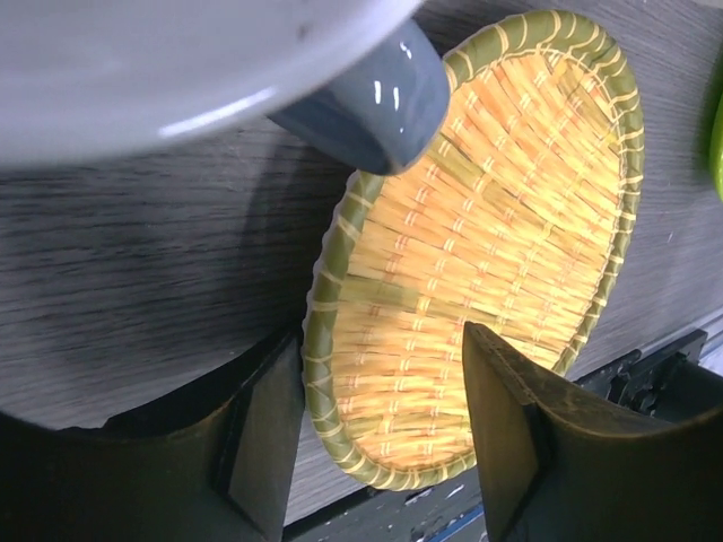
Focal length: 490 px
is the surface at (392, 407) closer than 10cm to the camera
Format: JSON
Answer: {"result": false}
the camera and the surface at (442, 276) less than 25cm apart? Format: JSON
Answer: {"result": true}
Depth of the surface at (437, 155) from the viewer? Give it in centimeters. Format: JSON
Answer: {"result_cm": 13.9}
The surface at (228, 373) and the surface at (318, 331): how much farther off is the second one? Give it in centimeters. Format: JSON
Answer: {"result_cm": 2.4}
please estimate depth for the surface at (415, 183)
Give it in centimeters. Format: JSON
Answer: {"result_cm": 13.9}
